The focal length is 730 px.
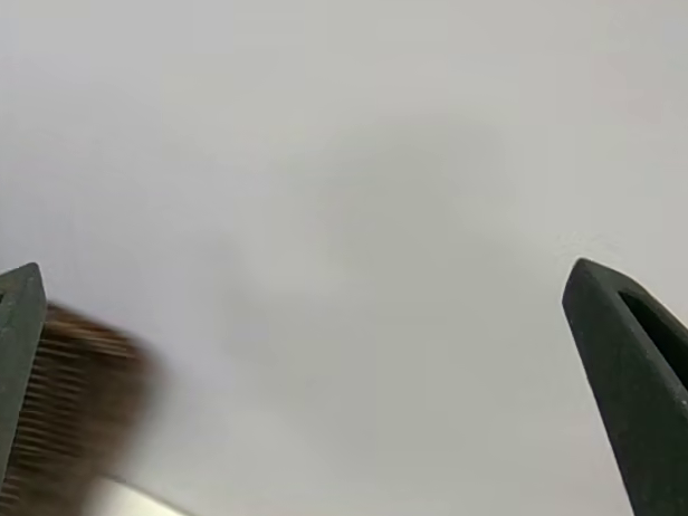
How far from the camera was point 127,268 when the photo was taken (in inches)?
12.19

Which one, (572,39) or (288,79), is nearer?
(572,39)

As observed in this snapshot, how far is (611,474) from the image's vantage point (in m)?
0.27

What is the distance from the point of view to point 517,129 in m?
0.23

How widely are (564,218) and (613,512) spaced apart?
0.380 ft

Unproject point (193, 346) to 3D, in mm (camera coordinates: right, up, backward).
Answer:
(-67, -39, -316)

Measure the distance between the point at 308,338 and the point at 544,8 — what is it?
0.471 ft

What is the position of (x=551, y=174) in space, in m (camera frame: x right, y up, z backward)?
(0.060, 0.024, -0.229)

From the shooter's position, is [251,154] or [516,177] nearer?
[516,177]

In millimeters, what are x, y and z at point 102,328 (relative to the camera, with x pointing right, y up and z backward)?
(-114, -33, -329)

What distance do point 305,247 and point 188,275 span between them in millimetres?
58

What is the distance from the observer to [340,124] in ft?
0.81

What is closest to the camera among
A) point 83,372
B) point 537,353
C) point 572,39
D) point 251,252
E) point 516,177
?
point 572,39

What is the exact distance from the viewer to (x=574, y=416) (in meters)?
0.26

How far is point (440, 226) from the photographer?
249mm

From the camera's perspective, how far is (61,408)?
33.7 cm

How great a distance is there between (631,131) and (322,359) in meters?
0.14

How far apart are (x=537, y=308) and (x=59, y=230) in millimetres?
203

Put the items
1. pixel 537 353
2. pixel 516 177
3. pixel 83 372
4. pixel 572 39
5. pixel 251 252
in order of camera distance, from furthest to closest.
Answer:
pixel 83 372 > pixel 251 252 > pixel 537 353 > pixel 516 177 > pixel 572 39

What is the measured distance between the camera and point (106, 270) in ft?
1.03

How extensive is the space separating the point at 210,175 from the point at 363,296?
0.07m

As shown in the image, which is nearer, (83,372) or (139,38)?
(139,38)

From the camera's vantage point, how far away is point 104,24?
0.26m
